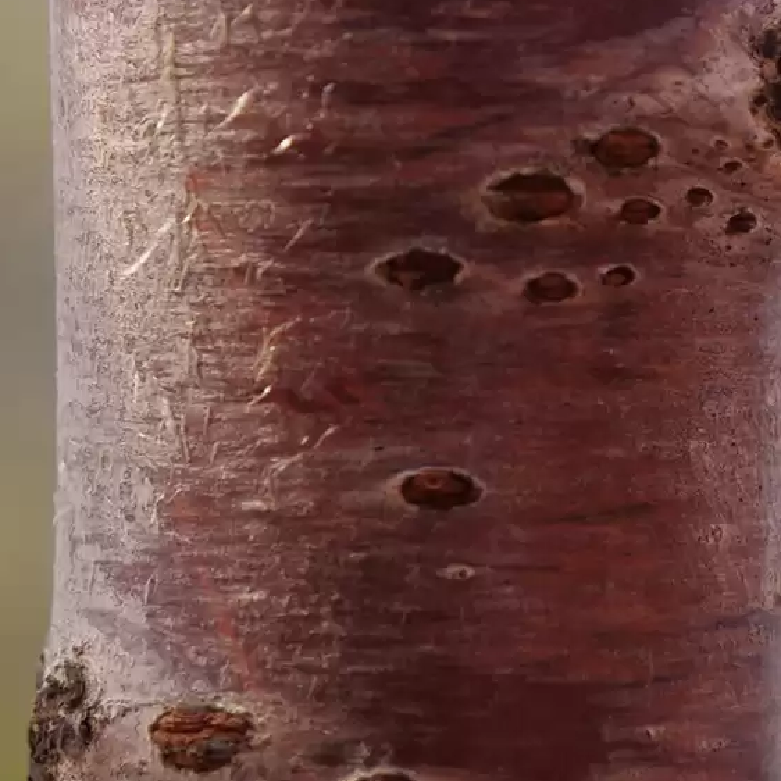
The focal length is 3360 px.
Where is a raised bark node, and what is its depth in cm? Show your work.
Pixel: (202, 737)
Edges: (152, 741), (253, 731)
Size in pixels = √((253 - 152)² + (741 - 731)²) = 101 px
Physical size ≈ 1.1 cm
Distance = focal length · physical size / size in pixels = 3360 · 1.1 / 101 = 36.6 cm
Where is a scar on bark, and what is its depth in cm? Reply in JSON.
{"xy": [57, 728], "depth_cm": 37.4}
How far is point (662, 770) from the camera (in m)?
0.37
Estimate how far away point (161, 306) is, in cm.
36.4
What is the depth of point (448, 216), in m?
0.35
